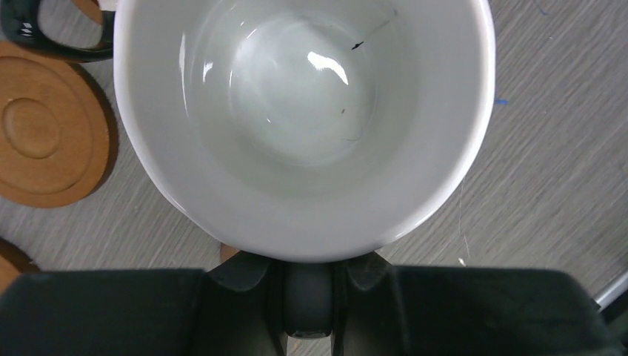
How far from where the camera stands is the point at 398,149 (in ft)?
0.31

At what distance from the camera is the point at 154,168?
0.08 meters

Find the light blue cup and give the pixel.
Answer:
[304, 119]

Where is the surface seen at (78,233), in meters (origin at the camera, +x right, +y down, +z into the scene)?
(-0.178, 0.041, 0.240)

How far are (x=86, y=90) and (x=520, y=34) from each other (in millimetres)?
274

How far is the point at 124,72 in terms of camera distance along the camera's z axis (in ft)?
0.25

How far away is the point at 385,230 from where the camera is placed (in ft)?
0.28

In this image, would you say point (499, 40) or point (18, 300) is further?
point (499, 40)

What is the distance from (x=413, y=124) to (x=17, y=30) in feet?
0.47

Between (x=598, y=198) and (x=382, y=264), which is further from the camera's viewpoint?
(x=598, y=198)

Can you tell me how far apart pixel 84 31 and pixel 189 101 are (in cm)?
16.8

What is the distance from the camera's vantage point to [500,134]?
0.689 ft

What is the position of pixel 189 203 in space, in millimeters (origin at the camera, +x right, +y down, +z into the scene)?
(-32, 6, 84)

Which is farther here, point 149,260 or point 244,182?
point 149,260

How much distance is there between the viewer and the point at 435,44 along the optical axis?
86 mm

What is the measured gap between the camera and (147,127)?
0.265ft

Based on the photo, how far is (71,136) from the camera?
8.36 inches

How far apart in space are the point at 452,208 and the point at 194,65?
0.19m

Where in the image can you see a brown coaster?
(229, 253)
